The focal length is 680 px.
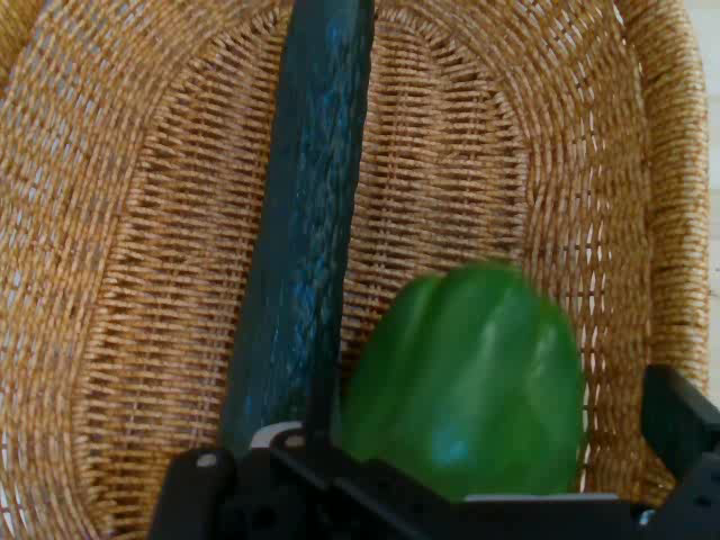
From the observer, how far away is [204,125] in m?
0.303

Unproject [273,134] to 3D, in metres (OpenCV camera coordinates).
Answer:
(-0.033, -0.051, 0.256)

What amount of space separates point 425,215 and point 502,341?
0.308 feet

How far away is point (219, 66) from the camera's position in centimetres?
31.0

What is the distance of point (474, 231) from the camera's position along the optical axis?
0.942 feet

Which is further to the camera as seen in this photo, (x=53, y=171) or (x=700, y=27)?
(x=700, y=27)

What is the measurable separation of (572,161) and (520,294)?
91 millimetres

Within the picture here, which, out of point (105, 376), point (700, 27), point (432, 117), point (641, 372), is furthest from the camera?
point (700, 27)

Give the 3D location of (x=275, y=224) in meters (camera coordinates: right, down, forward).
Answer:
(-0.031, -0.016, 0.243)

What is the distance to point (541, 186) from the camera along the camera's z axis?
0.287 meters

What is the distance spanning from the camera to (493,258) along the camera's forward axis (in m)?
0.283

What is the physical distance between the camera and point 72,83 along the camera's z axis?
28.0cm

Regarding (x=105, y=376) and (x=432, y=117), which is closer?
(x=105, y=376)

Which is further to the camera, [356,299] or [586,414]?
[356,299]

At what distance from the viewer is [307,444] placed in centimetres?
12.8

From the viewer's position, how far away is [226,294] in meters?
0.281

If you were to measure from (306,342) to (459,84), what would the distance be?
0.482ft

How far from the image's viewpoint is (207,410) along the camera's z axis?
0.878 feet

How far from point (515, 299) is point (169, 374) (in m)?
0.140

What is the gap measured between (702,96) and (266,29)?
187 millimetres

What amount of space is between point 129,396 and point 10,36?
14.3 cm

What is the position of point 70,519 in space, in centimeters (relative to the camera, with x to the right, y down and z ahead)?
(-10.4, 9.0, 24.6)

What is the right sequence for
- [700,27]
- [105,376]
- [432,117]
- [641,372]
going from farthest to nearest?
[700,27], [432,117], [105,376], [641,372]
